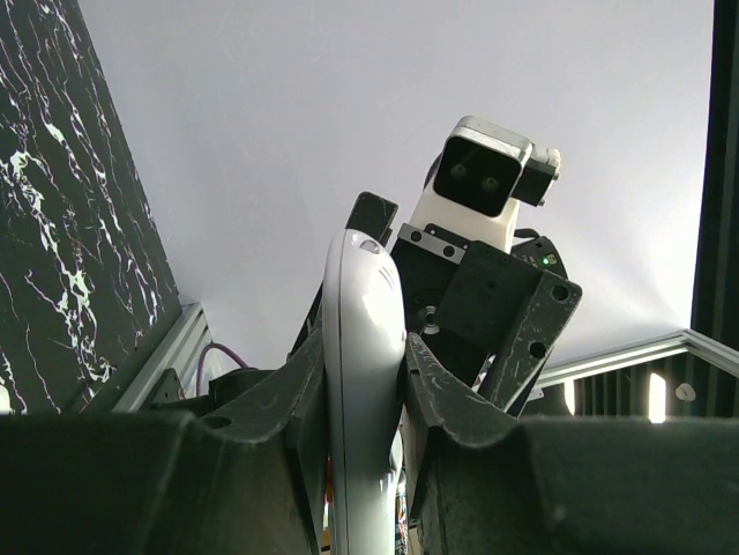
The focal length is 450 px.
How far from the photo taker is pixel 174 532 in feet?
0.107

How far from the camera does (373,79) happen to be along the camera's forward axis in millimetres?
687

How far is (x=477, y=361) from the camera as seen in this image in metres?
0.246

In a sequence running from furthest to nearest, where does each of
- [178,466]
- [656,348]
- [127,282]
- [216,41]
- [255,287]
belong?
[656,348] → [255,287] → [216,41] → [127,282] → [178,466]

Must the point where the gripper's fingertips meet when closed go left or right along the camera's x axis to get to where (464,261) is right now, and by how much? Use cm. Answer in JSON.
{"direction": "right", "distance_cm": 5.1}

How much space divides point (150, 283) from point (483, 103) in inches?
22.25

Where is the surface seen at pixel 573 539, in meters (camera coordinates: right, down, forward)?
(0.013, 0.017, 0.029)

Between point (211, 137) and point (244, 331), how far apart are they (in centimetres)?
32.5

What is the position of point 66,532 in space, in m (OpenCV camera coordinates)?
(-0.020, 0.016, 0.029)

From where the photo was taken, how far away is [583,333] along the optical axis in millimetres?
878

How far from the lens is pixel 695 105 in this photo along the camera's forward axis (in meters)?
0.762

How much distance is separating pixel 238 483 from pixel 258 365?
0.800 meters

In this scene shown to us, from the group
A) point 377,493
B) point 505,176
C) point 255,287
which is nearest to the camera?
point 377,493

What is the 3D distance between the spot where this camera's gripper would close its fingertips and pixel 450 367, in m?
0.113

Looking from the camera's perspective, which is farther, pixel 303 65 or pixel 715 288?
pixel 715 288

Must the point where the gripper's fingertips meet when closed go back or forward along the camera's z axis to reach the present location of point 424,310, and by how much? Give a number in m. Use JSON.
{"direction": "forward", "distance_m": 0.103}

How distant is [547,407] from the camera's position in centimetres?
102.5

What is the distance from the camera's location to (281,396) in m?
0.087

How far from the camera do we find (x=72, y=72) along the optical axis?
19.70 inches

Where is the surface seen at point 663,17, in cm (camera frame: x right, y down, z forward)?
(46.6, -42.0, 71.1)

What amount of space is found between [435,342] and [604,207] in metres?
0.689

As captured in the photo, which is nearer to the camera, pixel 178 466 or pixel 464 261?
pixel 178 466

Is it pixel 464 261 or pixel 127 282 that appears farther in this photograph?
pixel 127 282

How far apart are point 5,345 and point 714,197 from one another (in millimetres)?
2134

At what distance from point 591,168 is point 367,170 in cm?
39.0

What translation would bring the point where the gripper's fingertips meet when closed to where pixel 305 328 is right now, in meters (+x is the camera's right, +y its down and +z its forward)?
(-0.033, 0.005, 0.087)

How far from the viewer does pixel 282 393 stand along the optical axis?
8.9cm
